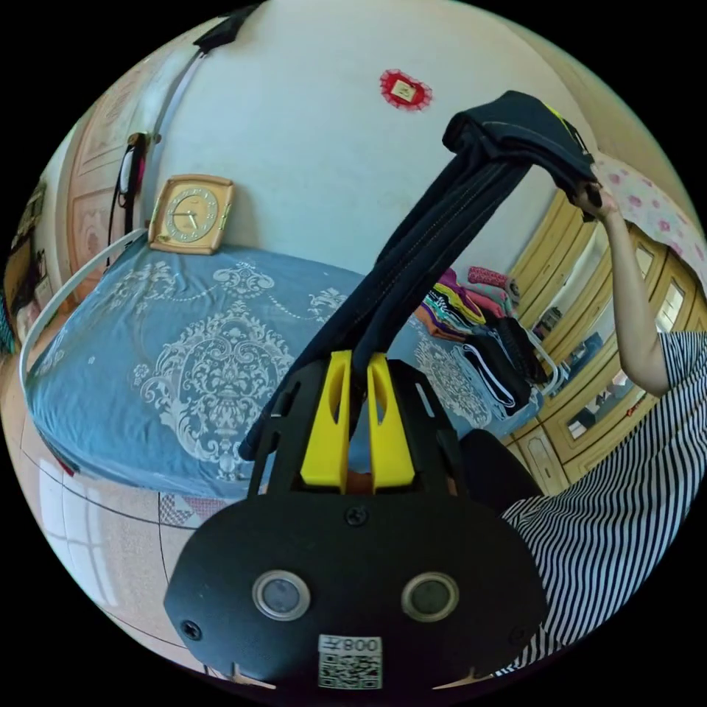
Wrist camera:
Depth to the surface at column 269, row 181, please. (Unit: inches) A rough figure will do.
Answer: It's 27in away.
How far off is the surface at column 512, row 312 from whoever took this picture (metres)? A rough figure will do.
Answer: Maybe 1.14m.
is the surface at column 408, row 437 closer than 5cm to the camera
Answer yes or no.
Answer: no
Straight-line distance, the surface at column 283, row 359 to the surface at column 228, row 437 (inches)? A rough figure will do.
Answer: Best guess: 10in.
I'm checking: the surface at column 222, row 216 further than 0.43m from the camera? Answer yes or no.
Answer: yes
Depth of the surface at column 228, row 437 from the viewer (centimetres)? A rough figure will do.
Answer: Close to 33cm.
